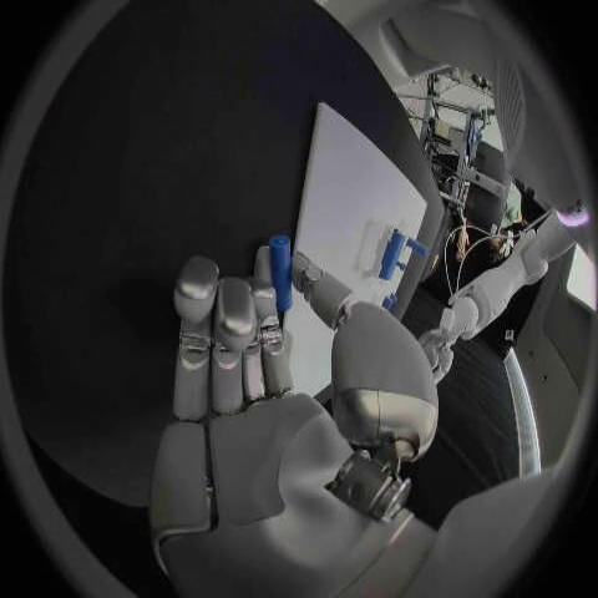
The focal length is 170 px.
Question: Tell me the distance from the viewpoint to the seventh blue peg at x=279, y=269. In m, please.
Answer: 0.122 m.

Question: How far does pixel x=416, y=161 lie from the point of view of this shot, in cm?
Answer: 21.4 cm.

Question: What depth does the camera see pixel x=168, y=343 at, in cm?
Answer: 10.9 cm.

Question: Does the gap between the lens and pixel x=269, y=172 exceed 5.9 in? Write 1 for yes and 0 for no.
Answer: 0

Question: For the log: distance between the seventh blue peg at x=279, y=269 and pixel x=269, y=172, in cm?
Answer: 5.7 cm.

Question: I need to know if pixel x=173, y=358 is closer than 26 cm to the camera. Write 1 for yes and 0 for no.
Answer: 1

